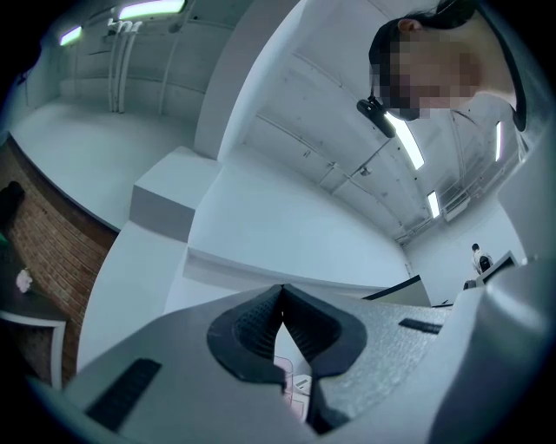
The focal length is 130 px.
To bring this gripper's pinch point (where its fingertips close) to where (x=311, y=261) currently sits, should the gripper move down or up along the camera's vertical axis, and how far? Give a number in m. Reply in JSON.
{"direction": "down", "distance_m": 0.321}

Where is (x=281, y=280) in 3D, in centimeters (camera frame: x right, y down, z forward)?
(2.1, 51.7, 104.7)

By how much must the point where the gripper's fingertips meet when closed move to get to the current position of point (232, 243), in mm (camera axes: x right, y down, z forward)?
(-325, 107, 739)

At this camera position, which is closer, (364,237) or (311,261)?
(311,261)

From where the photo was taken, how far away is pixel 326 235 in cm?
146.7

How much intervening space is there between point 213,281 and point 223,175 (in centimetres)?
92.8

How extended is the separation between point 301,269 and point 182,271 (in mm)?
849

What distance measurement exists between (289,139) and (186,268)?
190.5 cm

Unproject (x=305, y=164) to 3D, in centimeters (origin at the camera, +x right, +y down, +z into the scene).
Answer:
(40.8, -87.3, 196.1)

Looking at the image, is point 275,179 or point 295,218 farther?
point 275,179

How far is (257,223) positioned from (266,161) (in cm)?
109.4

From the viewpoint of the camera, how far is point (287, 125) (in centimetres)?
172.3

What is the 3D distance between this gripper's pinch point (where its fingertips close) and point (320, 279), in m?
1.106

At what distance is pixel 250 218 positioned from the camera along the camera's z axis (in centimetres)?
104.6

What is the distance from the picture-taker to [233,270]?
2.928 feet

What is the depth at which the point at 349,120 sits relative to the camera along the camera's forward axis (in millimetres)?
1542

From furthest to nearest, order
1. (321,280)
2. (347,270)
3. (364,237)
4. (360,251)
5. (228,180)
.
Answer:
(364,237) → (360,251) → (347,270) → (228,180) → (321,280)

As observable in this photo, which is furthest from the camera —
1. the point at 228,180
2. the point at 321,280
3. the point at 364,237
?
the point at 364,237

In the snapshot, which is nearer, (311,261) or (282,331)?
(282,331)

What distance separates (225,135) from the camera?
84.3cm

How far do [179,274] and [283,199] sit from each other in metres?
1.169

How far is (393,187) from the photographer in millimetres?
2293

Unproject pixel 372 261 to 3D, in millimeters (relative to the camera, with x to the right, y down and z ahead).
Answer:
(1448, 659, 1753)

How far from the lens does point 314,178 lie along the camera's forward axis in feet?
6.980

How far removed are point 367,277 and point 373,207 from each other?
1.673 meters

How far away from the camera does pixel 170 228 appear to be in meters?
0.615

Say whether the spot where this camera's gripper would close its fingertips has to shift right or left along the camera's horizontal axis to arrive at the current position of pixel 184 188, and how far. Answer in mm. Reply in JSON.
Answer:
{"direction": "left", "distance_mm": 570}
